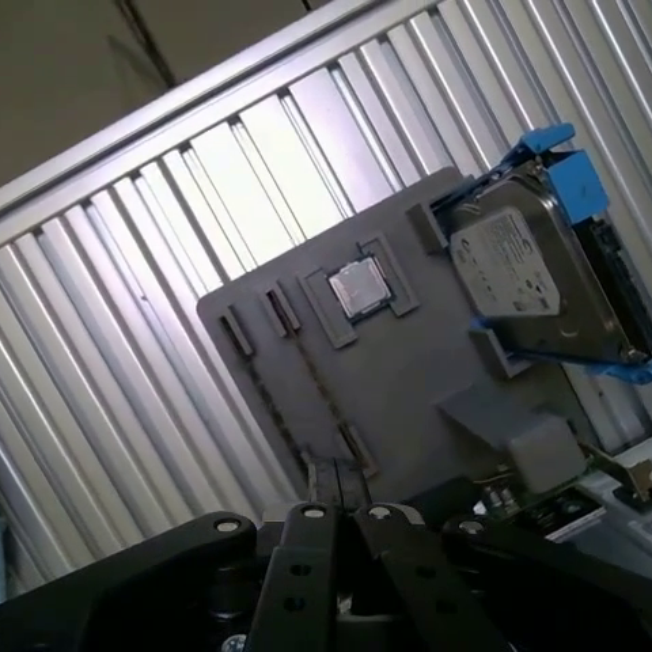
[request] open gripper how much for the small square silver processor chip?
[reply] 3.4 centimeters
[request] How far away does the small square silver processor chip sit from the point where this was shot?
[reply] 35.9 centimeters
